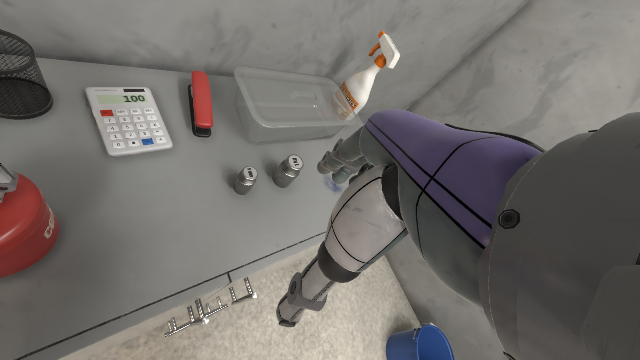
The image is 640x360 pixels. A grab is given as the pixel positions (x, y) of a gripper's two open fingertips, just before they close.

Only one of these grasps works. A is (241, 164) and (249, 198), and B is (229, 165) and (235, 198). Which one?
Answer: A

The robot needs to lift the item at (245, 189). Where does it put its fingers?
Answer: [[232, 173], [258, 188]]

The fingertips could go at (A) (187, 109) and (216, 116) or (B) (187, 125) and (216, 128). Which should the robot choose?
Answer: A

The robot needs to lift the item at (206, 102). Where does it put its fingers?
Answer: [[185, 100], [213, 104]]

